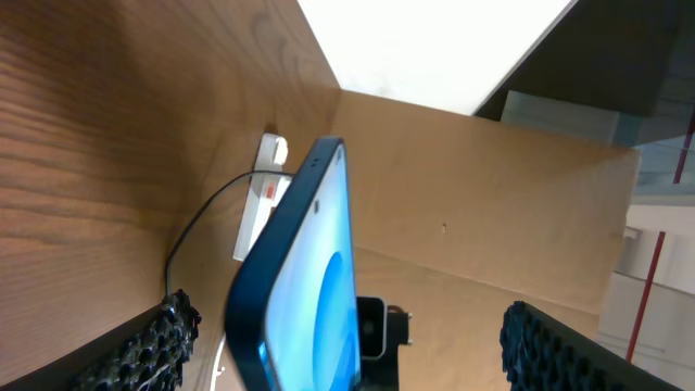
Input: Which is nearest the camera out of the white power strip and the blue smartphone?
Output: the blue smartphone
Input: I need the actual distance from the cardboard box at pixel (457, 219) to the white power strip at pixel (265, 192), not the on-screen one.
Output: about 55.0 cm
